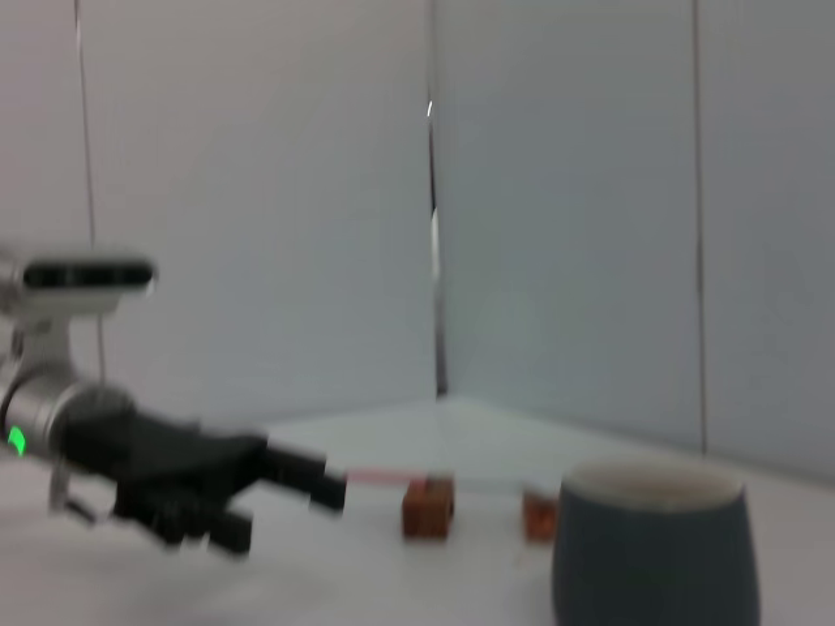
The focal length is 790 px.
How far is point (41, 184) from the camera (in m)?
0.794
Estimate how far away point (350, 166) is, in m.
0.948
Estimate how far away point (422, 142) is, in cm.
99.1
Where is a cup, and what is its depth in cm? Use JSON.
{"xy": [654, 551], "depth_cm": 32.7}
